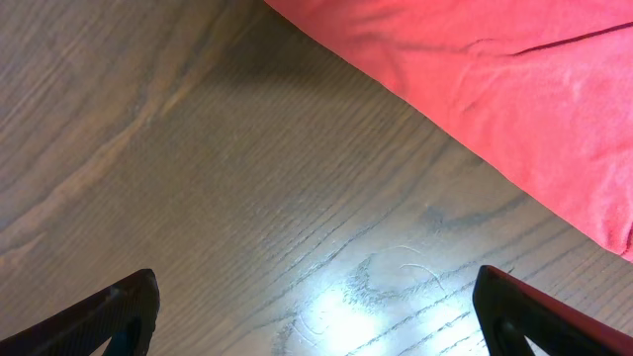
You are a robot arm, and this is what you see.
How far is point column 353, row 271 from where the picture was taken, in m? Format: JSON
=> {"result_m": 0.236}
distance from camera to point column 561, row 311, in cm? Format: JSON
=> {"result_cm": 6.8}
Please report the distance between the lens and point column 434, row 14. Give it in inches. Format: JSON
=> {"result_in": 8.3}
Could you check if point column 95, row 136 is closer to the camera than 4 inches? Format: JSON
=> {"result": false}
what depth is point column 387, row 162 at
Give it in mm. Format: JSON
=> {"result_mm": 226}
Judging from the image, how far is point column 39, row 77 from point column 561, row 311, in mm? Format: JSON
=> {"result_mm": 335}
